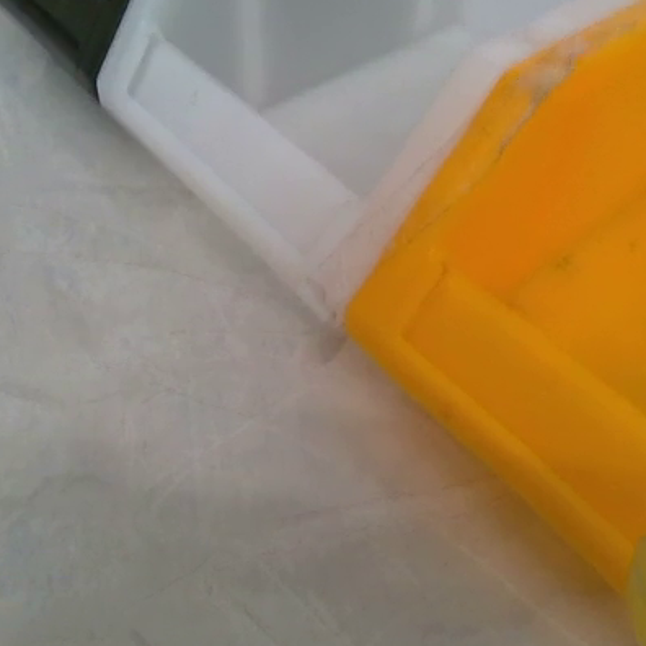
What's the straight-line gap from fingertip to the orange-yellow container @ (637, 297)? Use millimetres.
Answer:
Approximately 151 millimetres.
